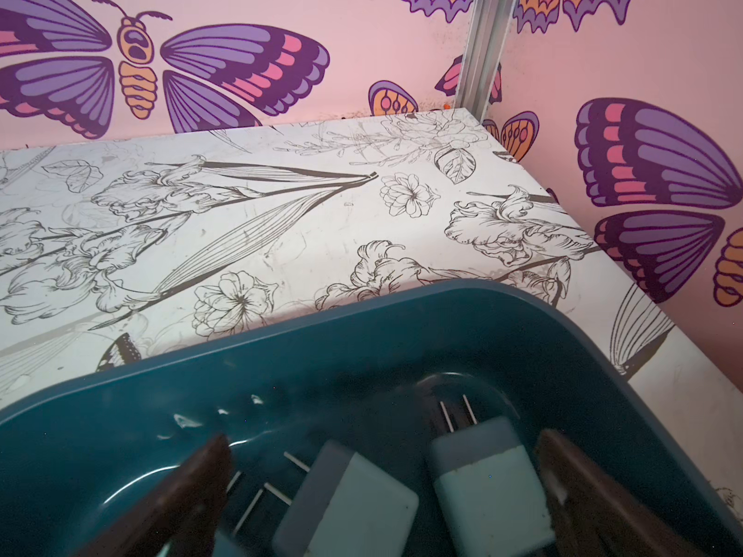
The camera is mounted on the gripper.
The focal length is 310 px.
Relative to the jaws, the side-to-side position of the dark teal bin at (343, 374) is 2.3 centimeters to the left.
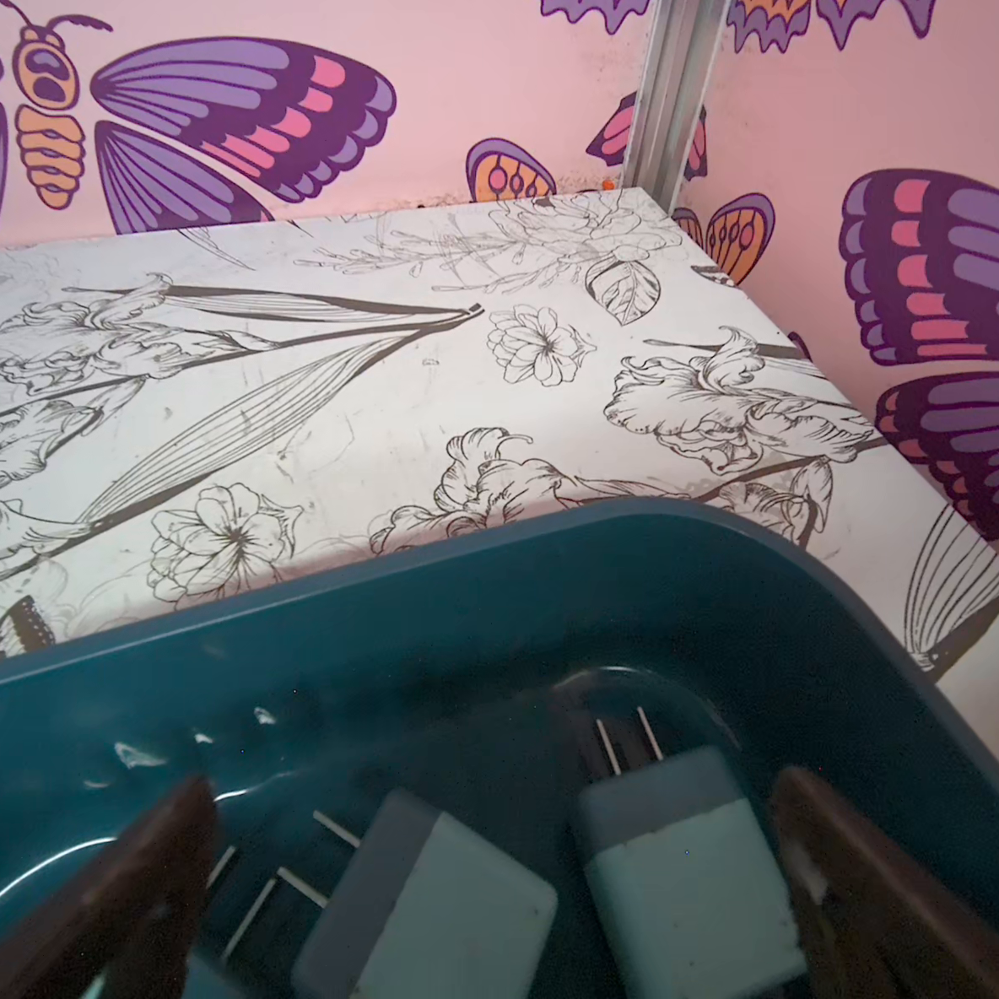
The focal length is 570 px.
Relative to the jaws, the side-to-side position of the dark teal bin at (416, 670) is 2.4 centimeters to the left.
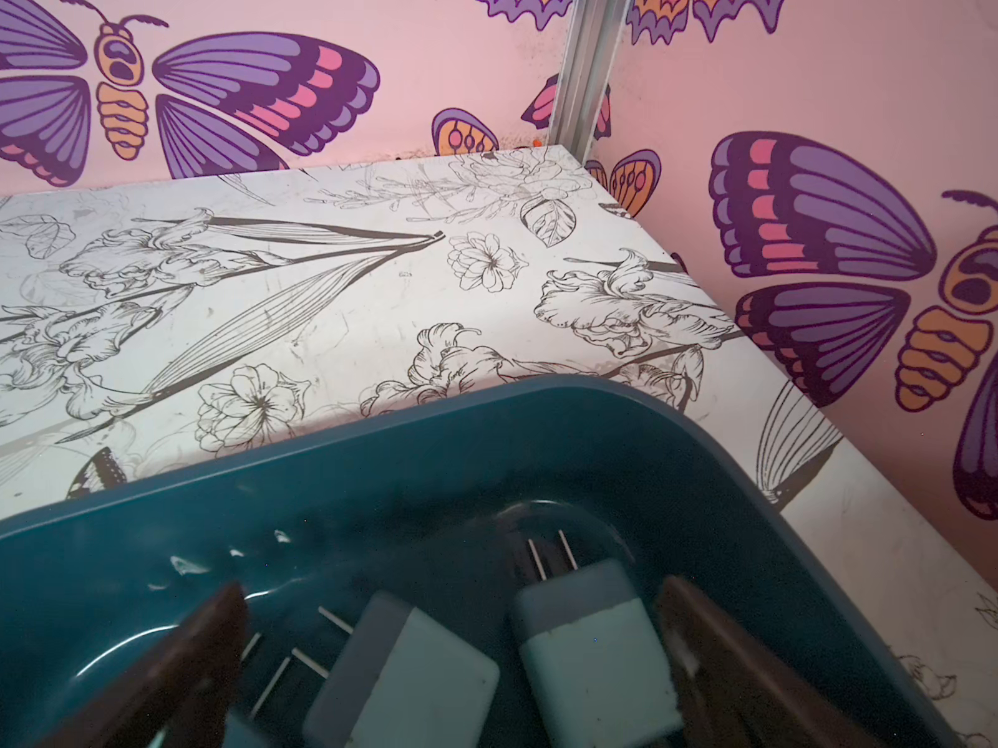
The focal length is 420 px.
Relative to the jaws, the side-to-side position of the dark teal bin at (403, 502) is 2.1 centimeters to the left.
